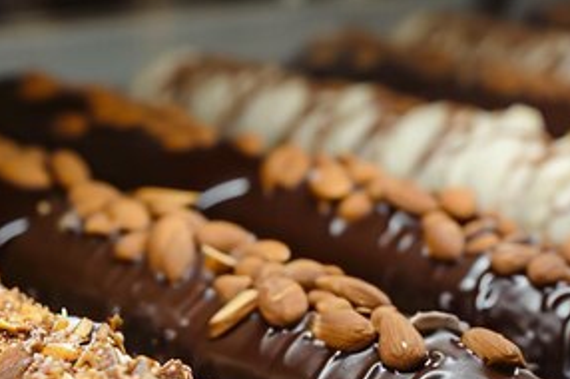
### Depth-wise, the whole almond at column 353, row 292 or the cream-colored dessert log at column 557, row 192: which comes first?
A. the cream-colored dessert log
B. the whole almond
B

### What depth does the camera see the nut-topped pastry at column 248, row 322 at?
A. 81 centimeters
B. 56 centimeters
B

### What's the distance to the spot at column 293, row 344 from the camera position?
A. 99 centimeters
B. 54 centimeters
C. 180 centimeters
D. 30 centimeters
B

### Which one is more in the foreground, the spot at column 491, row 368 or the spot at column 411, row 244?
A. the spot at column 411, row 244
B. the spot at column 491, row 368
B

